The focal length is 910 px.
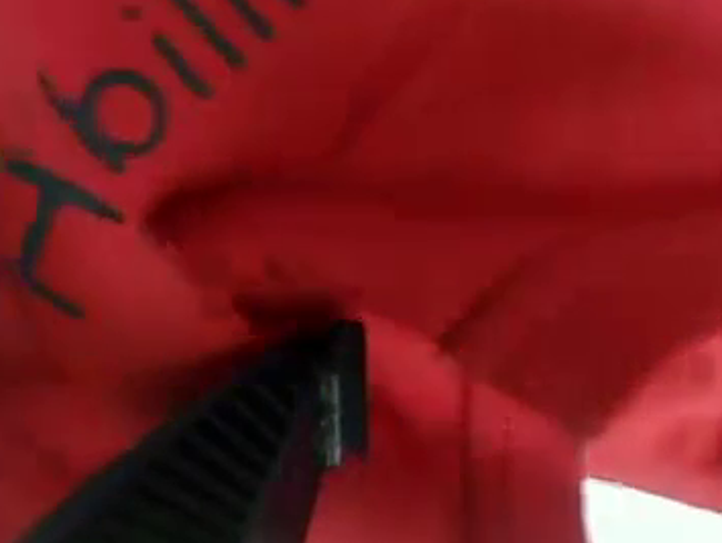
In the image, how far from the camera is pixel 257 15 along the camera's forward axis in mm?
132

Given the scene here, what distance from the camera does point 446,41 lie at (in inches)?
5.27

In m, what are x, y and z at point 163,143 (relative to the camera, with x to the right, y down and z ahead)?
(-0.029, -0.019, 0.138)

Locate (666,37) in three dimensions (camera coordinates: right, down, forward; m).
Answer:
(0.044, -0.034, 0.130)

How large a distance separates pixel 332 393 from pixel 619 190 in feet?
0.175

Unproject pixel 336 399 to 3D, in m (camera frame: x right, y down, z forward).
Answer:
(-0.003, 0.017, 0.123)

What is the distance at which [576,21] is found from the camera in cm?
13.1

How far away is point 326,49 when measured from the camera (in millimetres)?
132

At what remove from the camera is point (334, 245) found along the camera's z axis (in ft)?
0.441

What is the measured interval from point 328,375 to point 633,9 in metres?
0.068

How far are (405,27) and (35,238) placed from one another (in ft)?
0.206

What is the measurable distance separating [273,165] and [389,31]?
0.026m

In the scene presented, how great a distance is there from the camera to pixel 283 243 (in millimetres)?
135

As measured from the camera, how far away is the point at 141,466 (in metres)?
0.100

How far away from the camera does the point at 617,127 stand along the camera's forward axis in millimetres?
134

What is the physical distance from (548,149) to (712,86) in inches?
1.00

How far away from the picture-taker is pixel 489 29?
5.23 inches
